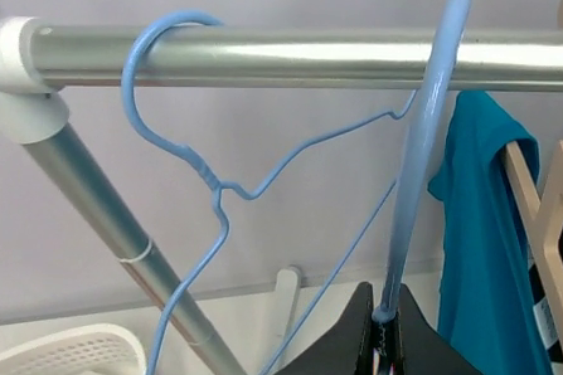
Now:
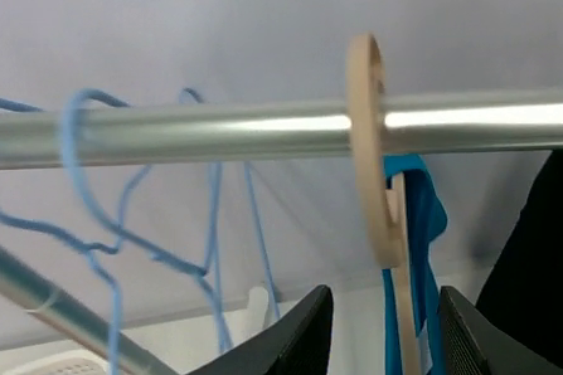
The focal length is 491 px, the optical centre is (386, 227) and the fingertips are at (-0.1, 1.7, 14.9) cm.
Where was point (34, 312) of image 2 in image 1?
[127, 263]
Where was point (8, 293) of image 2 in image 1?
[107, 237]
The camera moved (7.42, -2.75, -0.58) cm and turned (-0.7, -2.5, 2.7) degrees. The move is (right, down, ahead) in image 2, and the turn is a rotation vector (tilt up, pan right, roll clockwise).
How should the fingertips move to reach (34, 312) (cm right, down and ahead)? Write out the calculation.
In image 1: (127, 263)
Lens distortion: small
Corrected for the turn = (127, 263) rotated by (0.7, 2.5, -2.7) degrees = (156, 268)
Shift in x = 156 − 34 = 122 px
Pixels from centre = 156 − 386 = -230 px
Depth = (focal length × move right − pixels from centre × move ahead) ÷ shift = (491 × 7.42 − (-230) × (-0.58)) ÷ 122 = (3643.22 − 133.4) ÷ 122 = 3509.82 ÷ 122 = 28.8 cm
Right of the camera ≈ -20.9 cm
Down from the camera ≈ 5.1 cm
From the fingertips = (right, down, depth) − fingertips = (-20.9, 5.1, 28.8) − (-0.1, 1.7, 14.9) = (-20.8, 3.4, 13.9) cm
Would closing now pinch that exact spot? no
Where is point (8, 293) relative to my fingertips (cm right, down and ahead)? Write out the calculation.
In image 1: (107, 237)
Lens distortion: small
Corrected for the turn = (107, 237) rotated by (0.7, 2.5, -2.7) degrees = (135, 243)
Shift in x = 135 − 8 = 127 px
Pixels from centre = 135 − 386 = -251 px
Depth = (focal length × move right − pixels from centre × move ahead) ÷ shift = (491 × 7.42 − (-251) × (-0.58)) ÷ 127 = (3643.22 − 145.58) ÷ 127 = 3497.64 ÷ 127 = 27.5 cm
Right of the camera ≈ -21.4 cm
Down from the camera ≈ 3.8 cm
From the fingertips = (right, down, depth) − fingertips = (-21.4, 3.8, 27.5) − (-0.1, 1.7, 14.9) = (-21.3, 2.1, 12.6) cm
Would closing now pinch that exact spot? no
